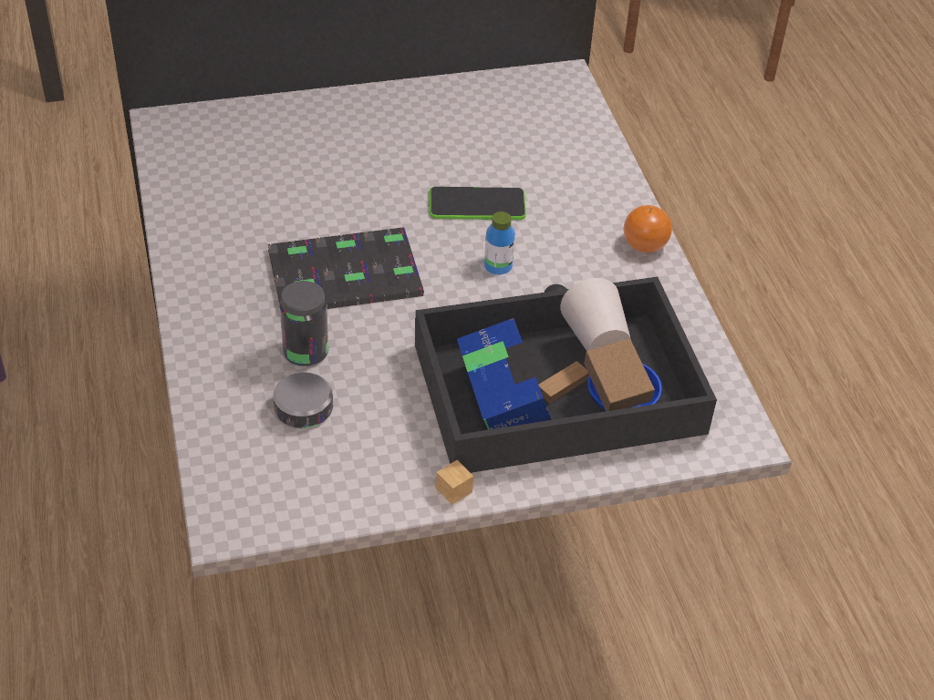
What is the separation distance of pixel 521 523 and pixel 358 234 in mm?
712

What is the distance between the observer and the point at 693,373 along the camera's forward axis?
208.8cm

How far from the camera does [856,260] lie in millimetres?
3312

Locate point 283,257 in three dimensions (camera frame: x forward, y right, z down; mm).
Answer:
(2303, -293, -148)

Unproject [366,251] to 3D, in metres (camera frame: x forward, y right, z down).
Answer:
(2.321, -0.162, -0.159)

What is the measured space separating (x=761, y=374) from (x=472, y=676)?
3.166 feet

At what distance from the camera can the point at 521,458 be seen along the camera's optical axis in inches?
79.93

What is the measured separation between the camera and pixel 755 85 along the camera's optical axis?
12.394 feet

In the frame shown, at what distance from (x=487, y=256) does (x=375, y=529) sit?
54.6 cm

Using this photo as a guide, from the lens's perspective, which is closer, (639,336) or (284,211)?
(639,336)

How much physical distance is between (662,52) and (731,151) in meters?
0.442

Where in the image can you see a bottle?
[500,244]

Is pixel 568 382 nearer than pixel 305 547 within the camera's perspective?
No

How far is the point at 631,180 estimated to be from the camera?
2.492 metres

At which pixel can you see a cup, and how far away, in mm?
(595, 313), 2109 mm

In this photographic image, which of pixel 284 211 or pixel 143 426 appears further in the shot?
pixel 143 426

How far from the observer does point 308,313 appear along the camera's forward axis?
2075mm

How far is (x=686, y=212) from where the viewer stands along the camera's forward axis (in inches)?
134.11

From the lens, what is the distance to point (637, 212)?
7.640ft
